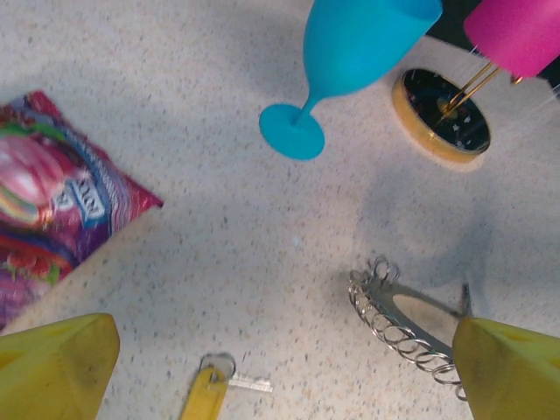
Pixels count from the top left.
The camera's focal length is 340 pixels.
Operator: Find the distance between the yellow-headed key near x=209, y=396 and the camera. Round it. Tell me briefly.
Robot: About 22 cm from the camera.
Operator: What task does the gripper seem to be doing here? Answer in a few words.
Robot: Picking up or sorting tabletop items
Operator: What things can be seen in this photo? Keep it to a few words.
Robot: Blue goblet, pink object with round black-and-gold base, shiny purple packet, coiled metal object, key with yellow tag, yellow gripper fingers
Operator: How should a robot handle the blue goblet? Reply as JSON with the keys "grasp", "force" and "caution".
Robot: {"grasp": "close the jaws around the stem or the cup from the side", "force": "gentle", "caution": "lift it slowly and keep it from tipping or hitting the pink object nearby"}
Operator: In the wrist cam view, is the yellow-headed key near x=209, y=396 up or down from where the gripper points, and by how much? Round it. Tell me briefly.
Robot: The yellow-headed key near x=209, y=396 is 13 cm down.
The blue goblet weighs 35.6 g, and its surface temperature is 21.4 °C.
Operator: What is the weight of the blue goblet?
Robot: The blue goblet weighs 35.6 g.
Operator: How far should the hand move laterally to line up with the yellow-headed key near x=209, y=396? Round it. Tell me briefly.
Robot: Approximately 5 cm to the left.
